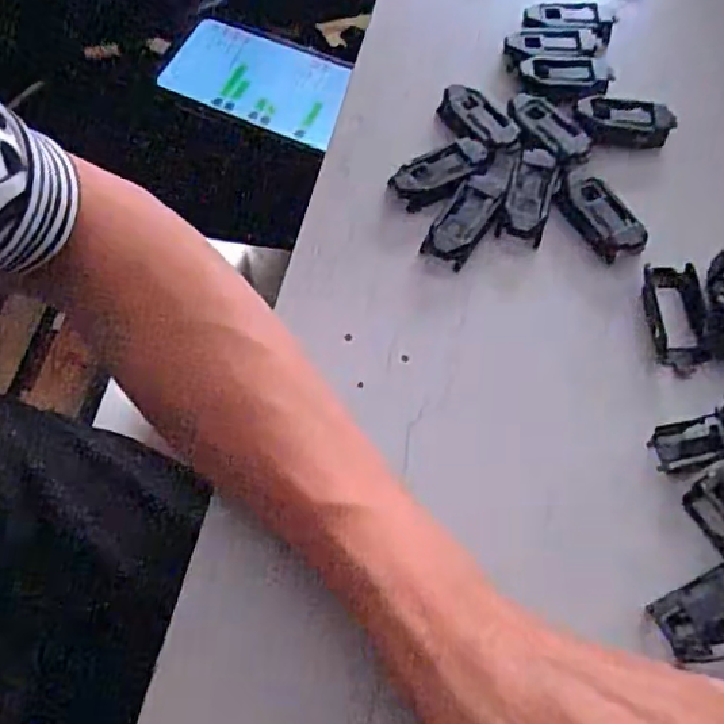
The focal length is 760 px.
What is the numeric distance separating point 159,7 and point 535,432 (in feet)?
1.383

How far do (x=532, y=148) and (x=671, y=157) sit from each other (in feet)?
0.232

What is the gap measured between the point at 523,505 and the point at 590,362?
74 mm

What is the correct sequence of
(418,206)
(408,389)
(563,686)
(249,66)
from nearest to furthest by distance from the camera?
(563,686) → (408,389) → (418,206) → (249,66)

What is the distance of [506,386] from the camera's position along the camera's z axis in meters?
0.336

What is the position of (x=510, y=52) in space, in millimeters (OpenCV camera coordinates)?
(82, -172, 412)

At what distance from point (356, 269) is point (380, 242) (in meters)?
0.019

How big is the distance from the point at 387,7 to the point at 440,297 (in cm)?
22.9

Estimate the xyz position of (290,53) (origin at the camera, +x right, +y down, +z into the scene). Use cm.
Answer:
(-5.2, -22.4, 53.2)

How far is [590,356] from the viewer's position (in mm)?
343

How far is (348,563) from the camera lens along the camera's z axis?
0.248m

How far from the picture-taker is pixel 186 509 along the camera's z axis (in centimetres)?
40.4

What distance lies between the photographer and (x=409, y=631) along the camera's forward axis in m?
0.240

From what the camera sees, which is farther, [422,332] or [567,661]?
[422,332]

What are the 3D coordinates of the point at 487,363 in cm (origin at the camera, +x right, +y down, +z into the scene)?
(5.5, 0.0, 34.0)

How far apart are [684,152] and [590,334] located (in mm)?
116

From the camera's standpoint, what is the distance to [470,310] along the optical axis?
350 millimetres

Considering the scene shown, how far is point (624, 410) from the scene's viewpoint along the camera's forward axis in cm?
33.4

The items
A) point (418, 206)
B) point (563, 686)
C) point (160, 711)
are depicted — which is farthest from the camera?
point (418, 206)

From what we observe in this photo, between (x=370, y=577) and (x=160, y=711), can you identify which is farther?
(x=160, y=711)

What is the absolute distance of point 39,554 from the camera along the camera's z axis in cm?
39.9

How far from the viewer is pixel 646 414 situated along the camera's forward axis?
0.333 m
